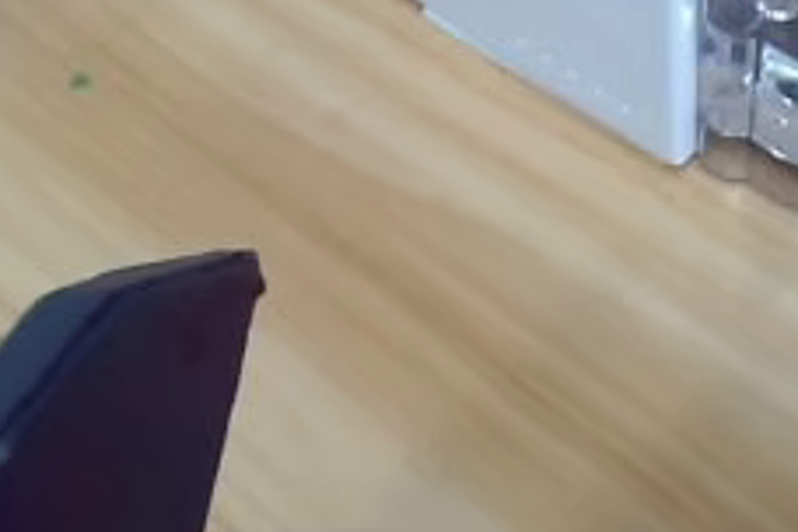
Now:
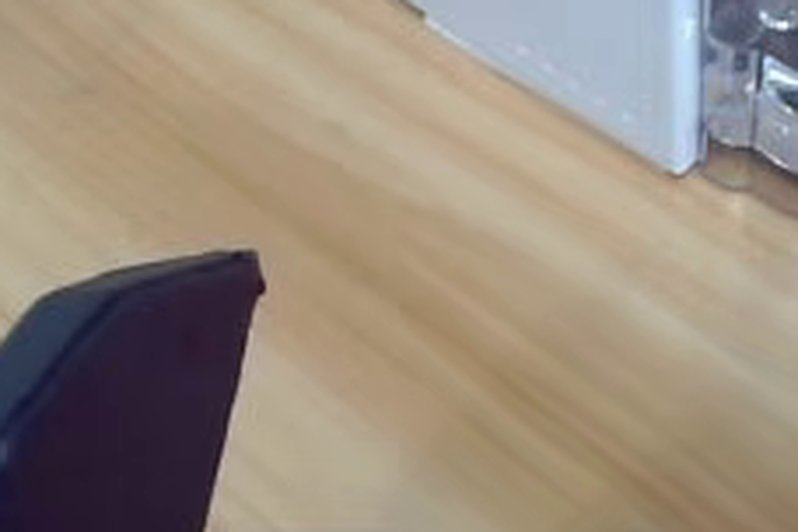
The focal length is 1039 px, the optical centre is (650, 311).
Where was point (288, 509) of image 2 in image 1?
[292, 503]
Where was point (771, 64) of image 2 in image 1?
[770, 54]
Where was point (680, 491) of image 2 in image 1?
[679, 481]
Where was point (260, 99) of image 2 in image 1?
[260, 92]
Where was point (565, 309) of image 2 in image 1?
[564, 301]
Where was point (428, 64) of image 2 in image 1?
[428, 57]
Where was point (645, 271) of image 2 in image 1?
[644, 262]
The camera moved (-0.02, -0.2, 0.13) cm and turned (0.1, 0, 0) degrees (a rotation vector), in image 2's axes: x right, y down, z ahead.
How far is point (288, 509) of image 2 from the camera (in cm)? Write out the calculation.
Match in image 1: (292, 503)
Lens distortion: small
Corrected for the turn = (292, 503) rotated by (-0.1, 0, 0) degrees = (292, 505)
Parallax in x = 292 - 288 = 4 px, too small to triangulate
Estimated depth ≈ 30.9 cm
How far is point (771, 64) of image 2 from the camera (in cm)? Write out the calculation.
Match in image 1: (770, 54)
Lens distortion: small
Corrected for the turn = (770, 54) rotated by (-0.1, 0, 0) degrees = (770, 56)
Parallax in y = 56 - 64 = -8 px, too small to triangulate
Estimated depth ≈ 29.6 cm
